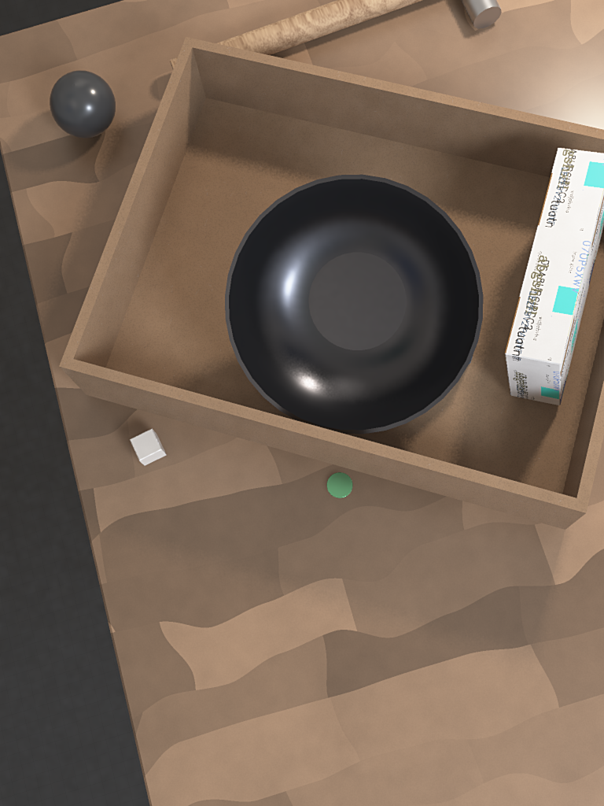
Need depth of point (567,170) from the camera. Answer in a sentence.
Measured from the camera, point (567,170) is 73.0 cm away.
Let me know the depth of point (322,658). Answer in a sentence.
Measured from the camera, point (322,658) is 73.4 cm away.
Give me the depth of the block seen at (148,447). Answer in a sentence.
The image puts the block seen at (148,447) at a depth of 76.9 cm.
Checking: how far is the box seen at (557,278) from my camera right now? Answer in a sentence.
The distance between the lens and the box seen at (557,278) is 70.4 cm.
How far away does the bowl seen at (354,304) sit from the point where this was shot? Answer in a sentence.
The bowl seen at (354,304) sits 75.5 cm from the camera.
